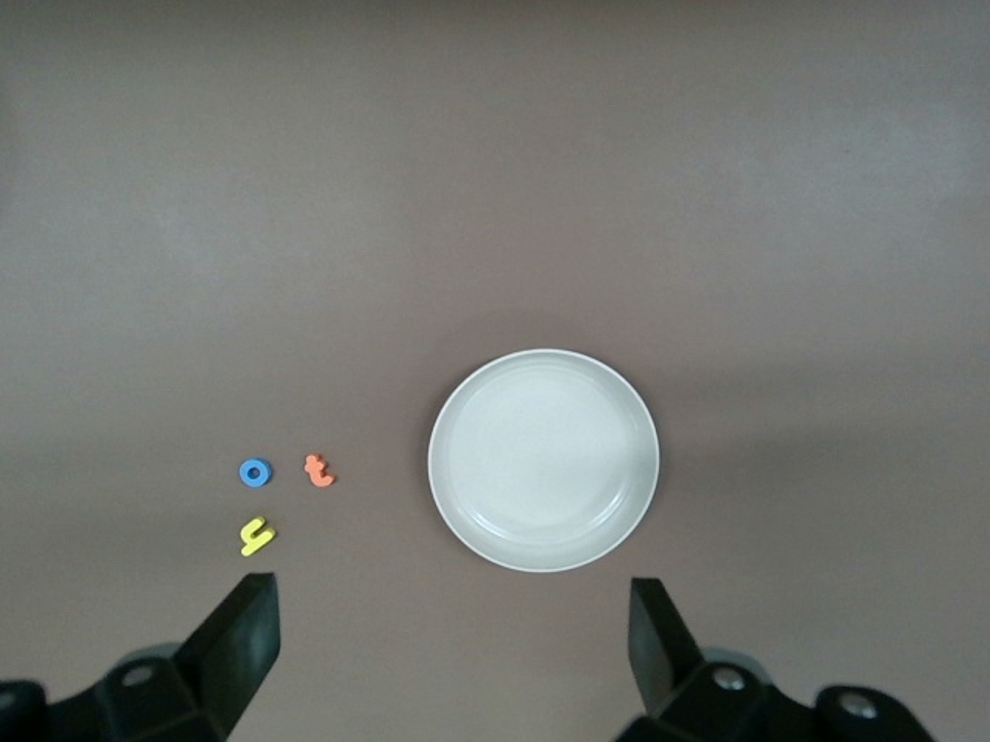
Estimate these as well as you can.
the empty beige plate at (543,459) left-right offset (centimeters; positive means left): -5.4
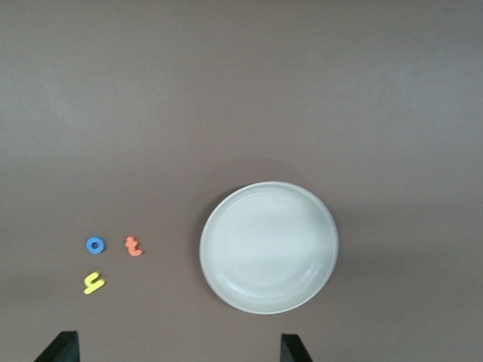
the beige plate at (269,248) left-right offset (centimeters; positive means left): -10.9
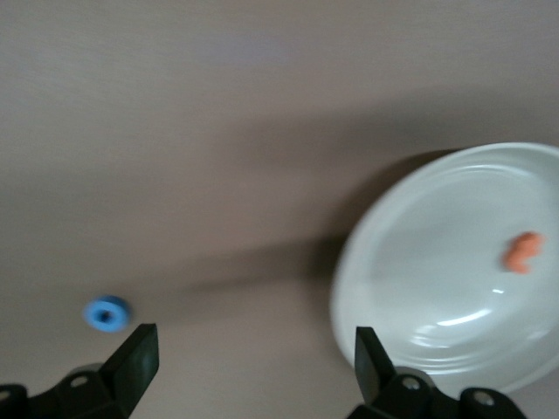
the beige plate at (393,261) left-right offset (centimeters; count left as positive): -9.0
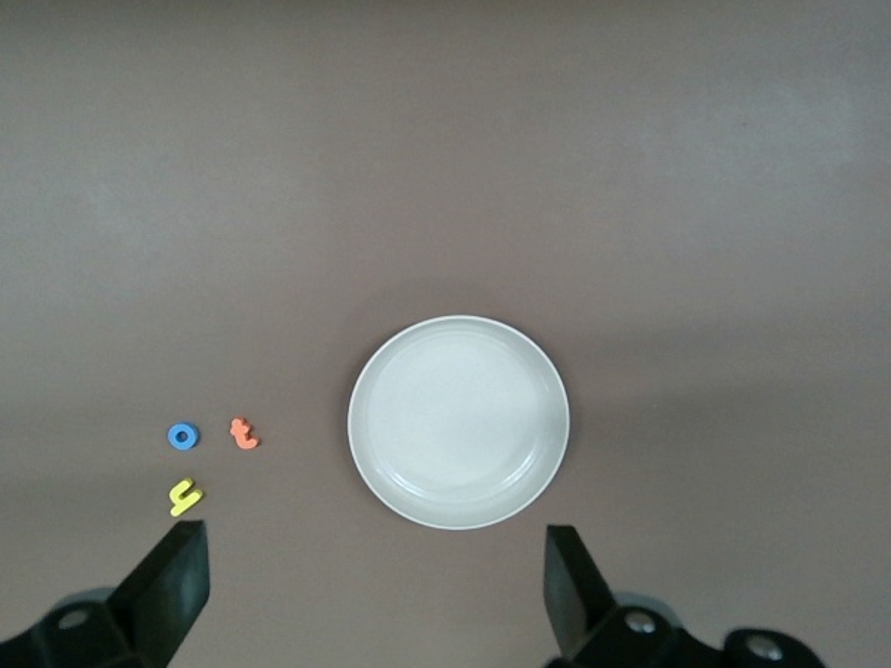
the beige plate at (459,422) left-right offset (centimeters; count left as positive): -5.1
